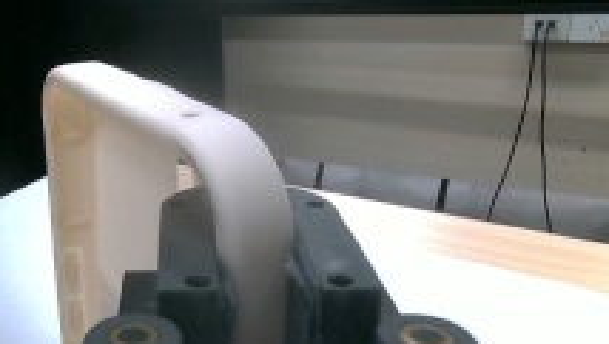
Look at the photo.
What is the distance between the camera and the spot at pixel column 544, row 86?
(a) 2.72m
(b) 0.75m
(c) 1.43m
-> (c)
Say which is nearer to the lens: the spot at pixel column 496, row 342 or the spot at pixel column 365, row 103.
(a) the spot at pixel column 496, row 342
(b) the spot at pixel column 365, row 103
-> (a)
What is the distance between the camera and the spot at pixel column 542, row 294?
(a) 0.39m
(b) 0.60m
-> (a)
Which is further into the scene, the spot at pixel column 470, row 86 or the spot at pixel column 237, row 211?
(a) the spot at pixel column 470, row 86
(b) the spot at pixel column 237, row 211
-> (a)
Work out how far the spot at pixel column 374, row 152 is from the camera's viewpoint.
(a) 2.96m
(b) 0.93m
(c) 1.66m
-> (c)
